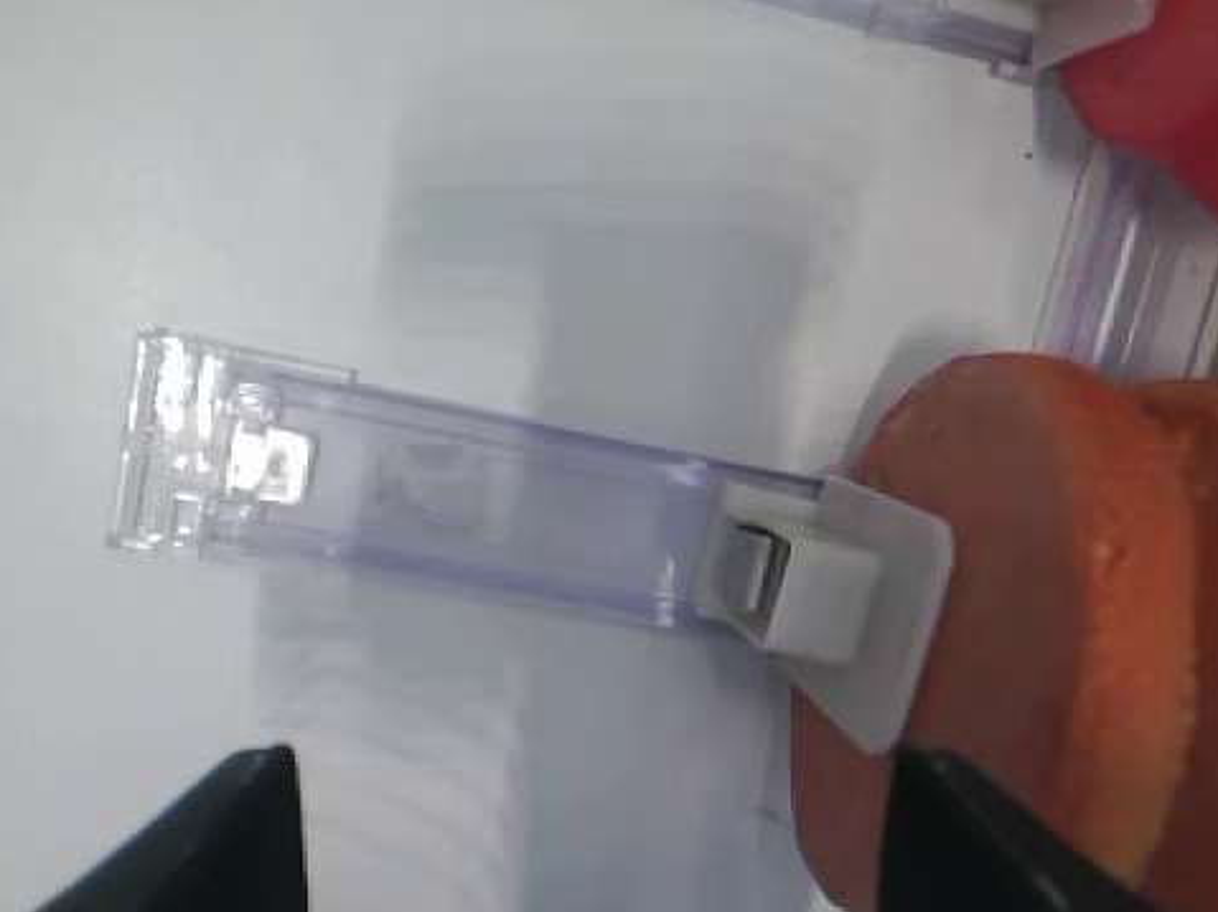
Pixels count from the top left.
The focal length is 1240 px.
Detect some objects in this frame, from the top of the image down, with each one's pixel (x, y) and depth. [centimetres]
clear plastic rail: [227, 450]; 22.4 cm
white plastic slider block: [845, 590]; 20.1 cm

